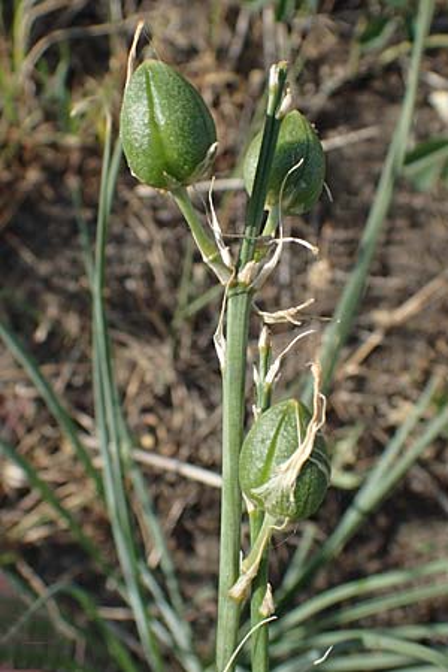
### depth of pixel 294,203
I'd say 15.8 cm.

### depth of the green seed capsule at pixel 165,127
I'd say 14.9 cm.

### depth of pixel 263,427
I'd say 14.7 cm.

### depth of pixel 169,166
I'd say 15.1 cm.

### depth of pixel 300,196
I'd say 15.7 cm.

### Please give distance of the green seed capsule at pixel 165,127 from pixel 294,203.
Around 1.7 cm.

